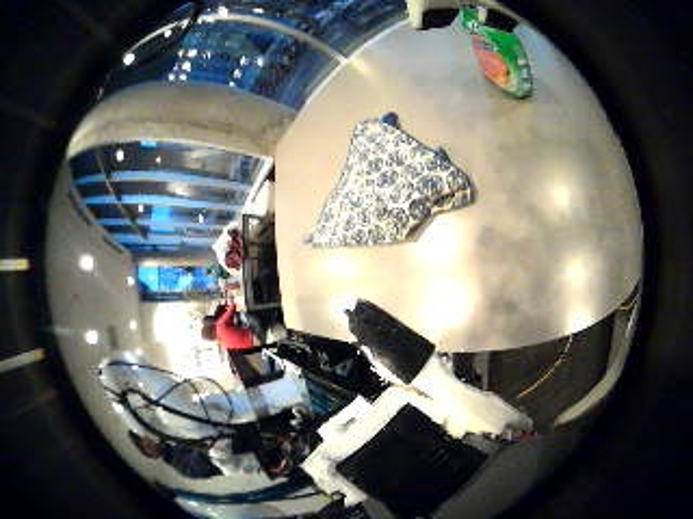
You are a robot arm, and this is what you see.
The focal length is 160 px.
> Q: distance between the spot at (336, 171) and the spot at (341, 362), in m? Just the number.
0.538
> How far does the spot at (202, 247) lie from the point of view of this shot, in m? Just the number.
4.584
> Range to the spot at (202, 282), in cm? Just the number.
467.2
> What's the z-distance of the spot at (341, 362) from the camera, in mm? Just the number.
427
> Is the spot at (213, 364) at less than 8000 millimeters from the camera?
Yes
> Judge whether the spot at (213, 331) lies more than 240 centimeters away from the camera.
No
